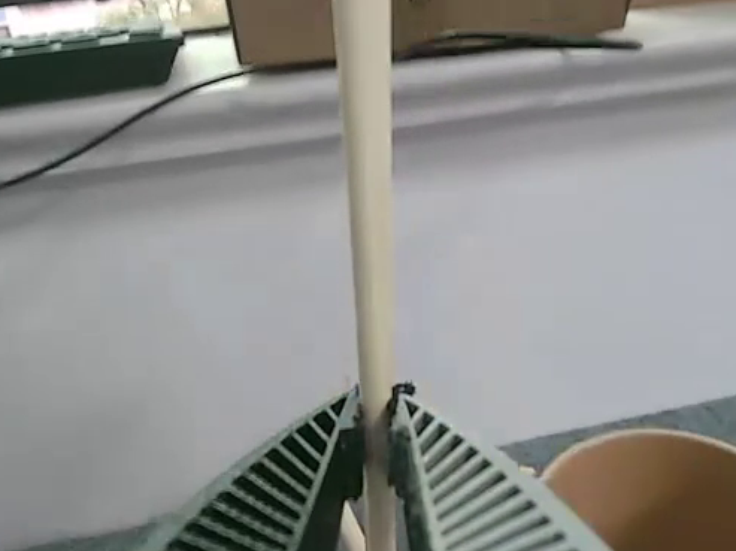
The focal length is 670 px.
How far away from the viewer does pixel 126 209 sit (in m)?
0.35

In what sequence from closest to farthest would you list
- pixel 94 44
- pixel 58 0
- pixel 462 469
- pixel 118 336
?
1. pixel 462 469
2. pixel 94 44
3. pixel 118 336
4. pixel 58 0

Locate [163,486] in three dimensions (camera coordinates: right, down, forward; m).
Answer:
(-0.131, 0.135, 0.432)

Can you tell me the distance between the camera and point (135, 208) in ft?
1.15

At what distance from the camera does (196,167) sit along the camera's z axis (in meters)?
0.35

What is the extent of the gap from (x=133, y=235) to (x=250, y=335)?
0.09 meters

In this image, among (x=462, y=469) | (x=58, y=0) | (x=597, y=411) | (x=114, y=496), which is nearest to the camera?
(x=462, y=469)

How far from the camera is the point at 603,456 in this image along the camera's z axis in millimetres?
202

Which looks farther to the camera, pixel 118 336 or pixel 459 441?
pixel 118 336

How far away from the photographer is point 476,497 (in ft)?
0.32

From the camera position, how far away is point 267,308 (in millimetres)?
389

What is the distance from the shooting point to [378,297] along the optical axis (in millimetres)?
118

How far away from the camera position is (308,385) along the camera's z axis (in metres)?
0.42

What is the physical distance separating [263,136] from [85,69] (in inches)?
3.14

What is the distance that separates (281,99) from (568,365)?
262 mm

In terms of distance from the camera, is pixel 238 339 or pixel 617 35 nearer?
pixel 617 35

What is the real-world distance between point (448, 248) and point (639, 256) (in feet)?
0.41

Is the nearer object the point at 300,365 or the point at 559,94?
the point at 559,94

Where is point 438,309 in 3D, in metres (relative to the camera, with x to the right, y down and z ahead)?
(0.043, 0.021, 0.410)

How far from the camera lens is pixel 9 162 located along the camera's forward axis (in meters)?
0.30

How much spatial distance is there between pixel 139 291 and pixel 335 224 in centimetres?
11.2

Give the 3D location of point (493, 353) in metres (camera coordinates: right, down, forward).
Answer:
(0.081, 0.050, 0.432)

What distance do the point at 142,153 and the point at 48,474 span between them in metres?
0.22
